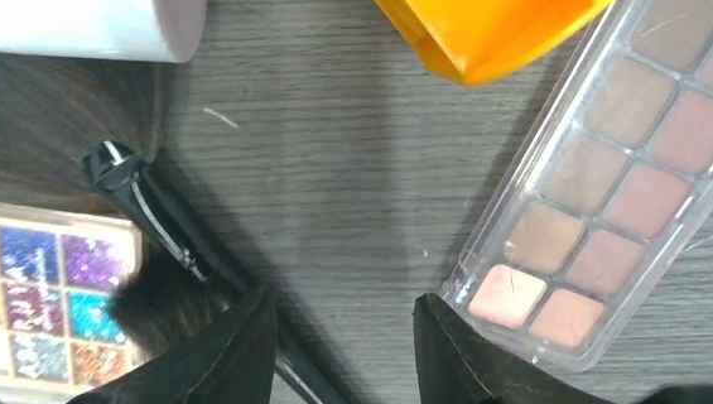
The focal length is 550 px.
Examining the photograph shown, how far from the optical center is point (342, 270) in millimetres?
166

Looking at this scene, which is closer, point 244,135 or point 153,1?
point 153,1

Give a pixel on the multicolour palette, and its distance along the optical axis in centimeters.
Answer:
[9,296], 16.1 centimeters

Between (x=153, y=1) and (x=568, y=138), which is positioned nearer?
(x=153, y=1)

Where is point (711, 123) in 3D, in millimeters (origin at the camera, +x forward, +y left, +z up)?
(144, -93, 21)

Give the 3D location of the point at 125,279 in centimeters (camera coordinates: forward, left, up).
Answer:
(15.8, 6.7, -2.3)

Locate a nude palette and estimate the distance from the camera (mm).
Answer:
(665,119), 143 mm

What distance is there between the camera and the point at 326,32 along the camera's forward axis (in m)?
0.140

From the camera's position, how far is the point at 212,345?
0.099m

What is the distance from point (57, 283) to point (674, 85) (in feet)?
0.586

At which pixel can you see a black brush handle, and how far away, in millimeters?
(331, 397), 175 millimeters

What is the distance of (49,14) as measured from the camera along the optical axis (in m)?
0.101

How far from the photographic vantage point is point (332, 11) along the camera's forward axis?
0.138 meters

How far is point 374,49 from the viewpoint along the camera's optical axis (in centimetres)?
14.2

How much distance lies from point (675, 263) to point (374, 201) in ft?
0.314

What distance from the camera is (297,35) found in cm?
14.0

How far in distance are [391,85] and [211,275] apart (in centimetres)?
7.1

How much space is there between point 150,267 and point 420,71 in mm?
92

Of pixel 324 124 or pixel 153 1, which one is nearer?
pixel 153 1

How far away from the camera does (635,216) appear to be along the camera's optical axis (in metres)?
0.153
